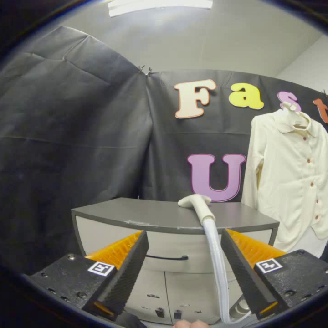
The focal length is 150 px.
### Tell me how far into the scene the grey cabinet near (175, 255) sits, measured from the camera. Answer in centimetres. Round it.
27cm

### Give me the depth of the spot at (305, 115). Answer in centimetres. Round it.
39cm

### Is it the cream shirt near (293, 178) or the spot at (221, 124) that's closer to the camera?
the cream shirt near (293, 178)

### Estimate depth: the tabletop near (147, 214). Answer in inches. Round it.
15in

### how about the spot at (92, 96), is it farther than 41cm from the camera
yep

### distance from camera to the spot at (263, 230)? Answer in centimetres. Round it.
23cm

